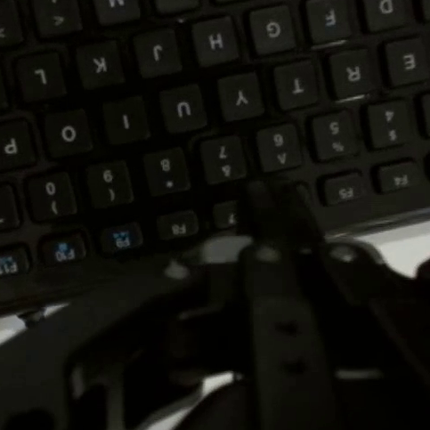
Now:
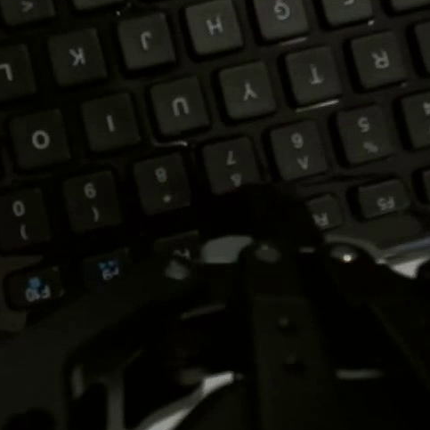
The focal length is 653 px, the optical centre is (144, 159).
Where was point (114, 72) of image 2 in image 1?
[130, 79]
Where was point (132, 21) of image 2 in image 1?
[146, 36]
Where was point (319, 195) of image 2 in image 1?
[293, 185]
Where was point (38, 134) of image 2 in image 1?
[67, 129]
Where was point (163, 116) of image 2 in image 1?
[169, 116]
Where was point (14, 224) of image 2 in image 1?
[47, 201]
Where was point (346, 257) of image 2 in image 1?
on the gripper
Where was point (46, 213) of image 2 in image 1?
[72, 192]
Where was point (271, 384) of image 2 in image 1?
on the gripper
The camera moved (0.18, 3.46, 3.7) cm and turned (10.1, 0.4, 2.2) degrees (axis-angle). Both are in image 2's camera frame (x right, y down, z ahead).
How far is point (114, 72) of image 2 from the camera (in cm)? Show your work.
In image 1: (130, 79)
Lens distortion: small
Corrected for the turn = (130, 79) rotated by (-10.1, -0.4, -2.2) degrees = (125, 195)
Parallax in y = 195 − 72 = 123 px
Pixels from centre = 195 − 159 = 36 px
Depth = (focal length × move down − pixels from centre × move ahead) ÷ parallax = (653 × 3.46 − 36 × 3.7) ÷ 123 = (2259.38 − 133.2) ÷ 123 = 2126.18 ÷ 123 = 17.3 cm
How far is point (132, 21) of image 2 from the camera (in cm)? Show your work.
In image 1: (146, 36)
Lens distortion: small
Corrected for the turn = (146, 36) rotated by (-10.1, -0.4, -2.2) degrees = (139, 153)
Parallax in y = 153 − 21 = 132 px
Pixels from centre = 153 − 159 = -6 px
Depth = (focal length × move down − pixels from centre × move ahead) ÷ parallax = (653 × 3.46 − (-6) × 3.7) ÷ 132 = (2259.38 − (-22.2)) ÷ 132 = 2281.58 ÷ 132 = 17.3 cm
